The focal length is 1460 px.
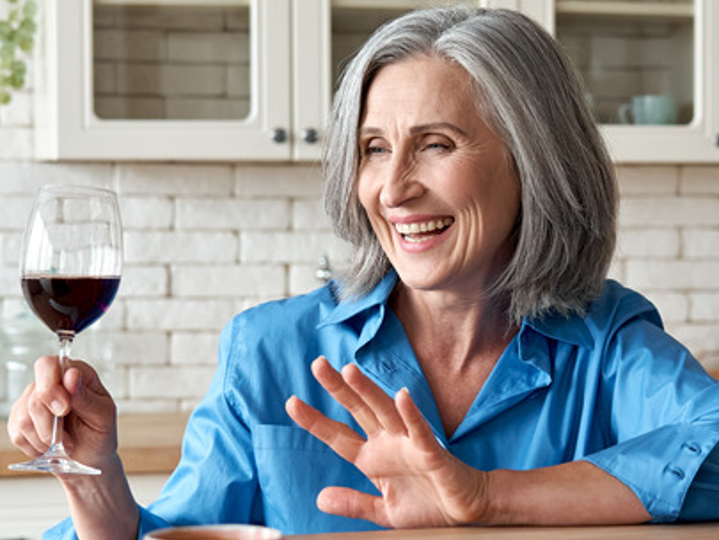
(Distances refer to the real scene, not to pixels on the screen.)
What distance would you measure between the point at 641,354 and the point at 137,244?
1865 millimetres

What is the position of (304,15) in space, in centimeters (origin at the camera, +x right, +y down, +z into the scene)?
(-12, -56, 322)

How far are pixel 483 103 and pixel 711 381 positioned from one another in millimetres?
468

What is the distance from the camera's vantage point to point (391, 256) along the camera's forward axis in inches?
76.7

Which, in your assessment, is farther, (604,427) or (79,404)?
(604,427)

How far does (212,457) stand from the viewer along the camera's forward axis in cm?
186

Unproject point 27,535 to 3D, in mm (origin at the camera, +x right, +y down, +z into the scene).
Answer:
(-655, 524, 2882)

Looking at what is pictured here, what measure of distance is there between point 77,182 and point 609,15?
131cm

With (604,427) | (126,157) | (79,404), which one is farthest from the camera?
(126,157)

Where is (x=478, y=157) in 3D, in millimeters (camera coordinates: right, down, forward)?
(158, -149, 1930)

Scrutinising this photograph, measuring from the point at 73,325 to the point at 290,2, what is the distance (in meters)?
1.81

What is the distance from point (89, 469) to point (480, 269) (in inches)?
27.9

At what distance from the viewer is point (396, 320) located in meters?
1.96

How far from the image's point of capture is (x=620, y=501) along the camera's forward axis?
153cm

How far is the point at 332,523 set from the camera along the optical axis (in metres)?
1.81

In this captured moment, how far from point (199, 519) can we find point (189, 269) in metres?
1.74

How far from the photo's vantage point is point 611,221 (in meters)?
2.04

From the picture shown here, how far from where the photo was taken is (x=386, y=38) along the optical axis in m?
1.94

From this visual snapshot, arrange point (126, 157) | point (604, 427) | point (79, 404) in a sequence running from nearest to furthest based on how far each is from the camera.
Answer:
1. point (79, 404)
2. point (604, 427)
3. point (126, 157)

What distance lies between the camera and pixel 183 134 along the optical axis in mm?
3217

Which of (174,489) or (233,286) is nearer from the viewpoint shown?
(174,489)

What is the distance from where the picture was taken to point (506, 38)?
1.92 meters

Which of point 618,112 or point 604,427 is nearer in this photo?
point 604,427
